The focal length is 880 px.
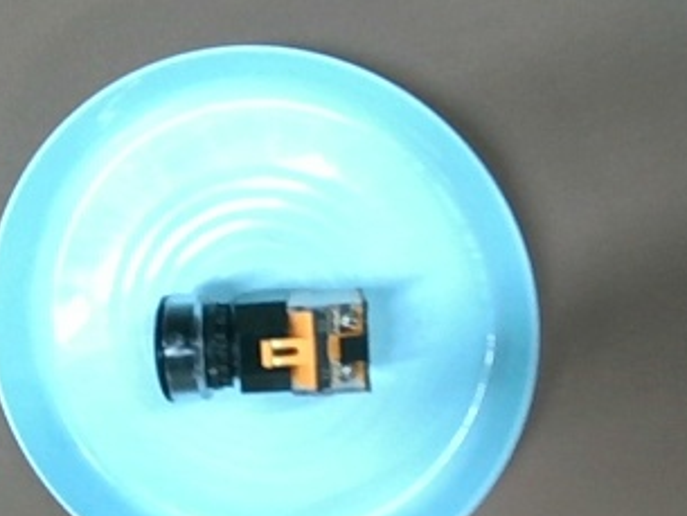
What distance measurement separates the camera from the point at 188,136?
0.292 meters

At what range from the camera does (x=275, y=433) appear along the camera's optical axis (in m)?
0.301

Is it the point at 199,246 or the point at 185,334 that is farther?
the point at 199,246

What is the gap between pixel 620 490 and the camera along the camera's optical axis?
11.62 inches

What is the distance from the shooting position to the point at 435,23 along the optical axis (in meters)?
0.288

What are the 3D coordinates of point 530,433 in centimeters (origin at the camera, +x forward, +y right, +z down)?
(29.7, 6.4, 6.1)

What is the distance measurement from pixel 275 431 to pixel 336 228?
0.074m

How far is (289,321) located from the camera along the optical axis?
26.4 cm

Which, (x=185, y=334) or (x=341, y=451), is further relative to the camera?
(x=341, y=451)

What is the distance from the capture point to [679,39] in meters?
0.280

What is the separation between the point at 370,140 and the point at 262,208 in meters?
0.042

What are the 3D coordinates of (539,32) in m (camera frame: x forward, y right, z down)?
(0.285, 0.062, -0.070)

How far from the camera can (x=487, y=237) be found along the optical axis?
0.280 meters

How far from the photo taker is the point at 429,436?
0.962ft

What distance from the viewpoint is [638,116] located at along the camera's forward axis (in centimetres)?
28.4

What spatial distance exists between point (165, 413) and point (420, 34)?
154mm

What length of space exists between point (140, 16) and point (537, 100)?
13.3cm

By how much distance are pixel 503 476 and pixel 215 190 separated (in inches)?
5.48

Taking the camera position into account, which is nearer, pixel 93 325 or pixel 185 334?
pixel 185 334

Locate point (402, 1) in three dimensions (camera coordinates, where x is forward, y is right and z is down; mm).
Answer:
(289, 19, -81)

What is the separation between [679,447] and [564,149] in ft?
0.352
